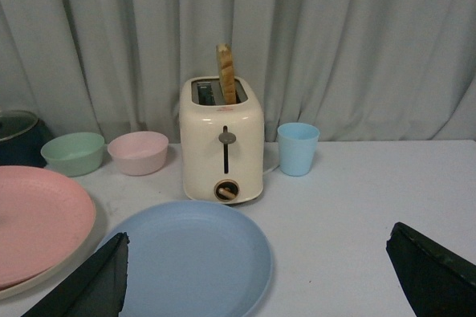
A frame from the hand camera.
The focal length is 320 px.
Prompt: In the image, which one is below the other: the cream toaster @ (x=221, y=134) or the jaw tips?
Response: the jaw tips

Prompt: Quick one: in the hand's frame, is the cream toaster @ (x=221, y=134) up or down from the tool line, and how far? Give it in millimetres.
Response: 123 down

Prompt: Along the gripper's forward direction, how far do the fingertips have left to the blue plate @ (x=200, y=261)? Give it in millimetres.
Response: 229

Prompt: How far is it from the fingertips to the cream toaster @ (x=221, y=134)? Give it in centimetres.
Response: 36.0

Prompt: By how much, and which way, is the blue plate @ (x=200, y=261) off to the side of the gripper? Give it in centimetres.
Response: 3.5 to the left

